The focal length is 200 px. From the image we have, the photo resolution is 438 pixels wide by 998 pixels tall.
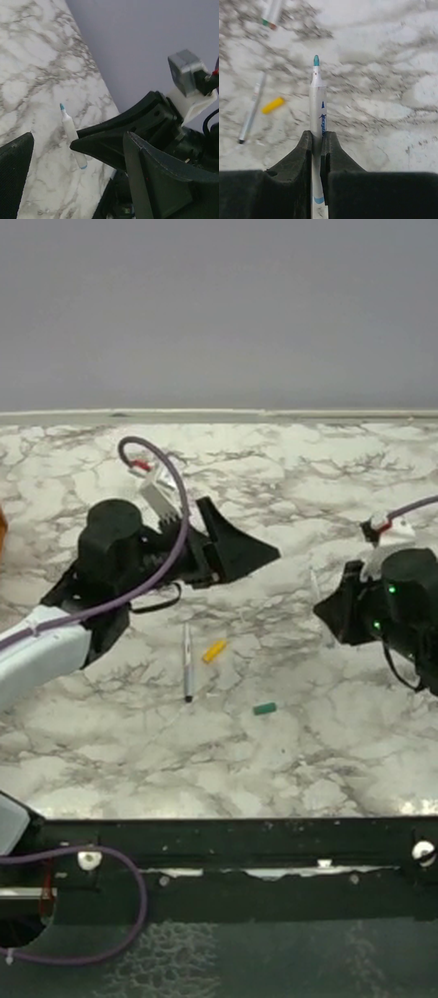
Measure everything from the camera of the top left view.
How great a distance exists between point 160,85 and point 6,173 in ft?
2.220

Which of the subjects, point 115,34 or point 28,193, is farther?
point 115,34

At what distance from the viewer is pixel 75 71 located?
57.4cm

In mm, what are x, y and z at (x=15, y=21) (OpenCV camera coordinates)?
(-209, -196, 420)

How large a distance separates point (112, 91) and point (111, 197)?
399 millimetres

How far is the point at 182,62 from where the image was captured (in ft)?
0.721

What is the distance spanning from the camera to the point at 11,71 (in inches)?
14.59

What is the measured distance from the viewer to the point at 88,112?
0.572m

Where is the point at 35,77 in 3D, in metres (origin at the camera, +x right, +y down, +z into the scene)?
(-0.164, -0.072, 0.425)

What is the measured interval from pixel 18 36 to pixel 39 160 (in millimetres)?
270

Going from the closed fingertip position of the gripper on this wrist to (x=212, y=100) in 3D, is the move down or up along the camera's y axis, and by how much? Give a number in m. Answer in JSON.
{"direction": "up", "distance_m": 0.030}

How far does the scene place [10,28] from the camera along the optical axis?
40.0 centimetres

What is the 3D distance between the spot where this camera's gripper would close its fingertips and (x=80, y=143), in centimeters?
10.5

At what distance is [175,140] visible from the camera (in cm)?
22.7

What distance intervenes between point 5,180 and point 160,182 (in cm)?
7.2

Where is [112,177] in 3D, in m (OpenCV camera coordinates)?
(0.007, 0.198, 0.580)

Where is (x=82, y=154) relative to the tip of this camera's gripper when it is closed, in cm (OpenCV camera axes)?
(-1.4, 4.2, 12.0)

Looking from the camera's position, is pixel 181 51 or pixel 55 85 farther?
pixel 55 85

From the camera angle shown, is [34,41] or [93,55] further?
[93,55]

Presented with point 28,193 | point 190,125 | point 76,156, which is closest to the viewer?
point 76,156

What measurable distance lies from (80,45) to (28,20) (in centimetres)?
21.0

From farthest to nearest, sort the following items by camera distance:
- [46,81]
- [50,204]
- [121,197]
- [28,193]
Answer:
[121,197] → [46,81] → [50,204] → [28,193]

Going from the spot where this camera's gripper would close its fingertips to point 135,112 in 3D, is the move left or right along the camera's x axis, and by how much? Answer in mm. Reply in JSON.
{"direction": "right", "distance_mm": 56}

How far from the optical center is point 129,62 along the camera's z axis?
717 millimetres

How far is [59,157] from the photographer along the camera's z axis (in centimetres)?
41.7

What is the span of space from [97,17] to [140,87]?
0.955ft

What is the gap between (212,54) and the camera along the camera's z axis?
0.631 metres
